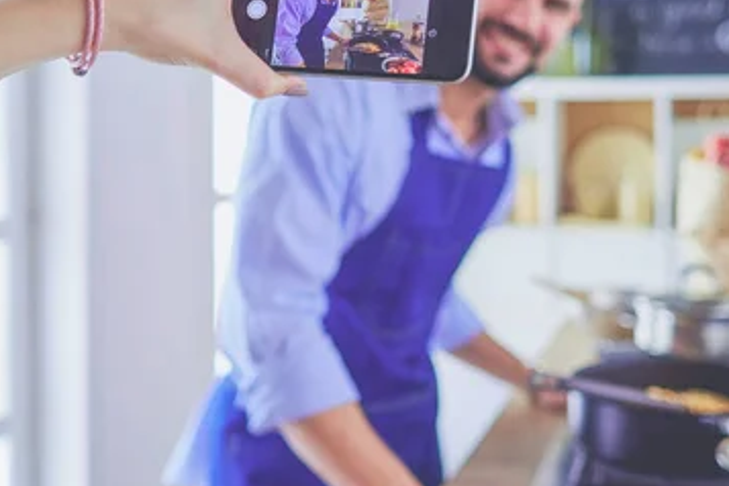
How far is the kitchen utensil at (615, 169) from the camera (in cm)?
287.3
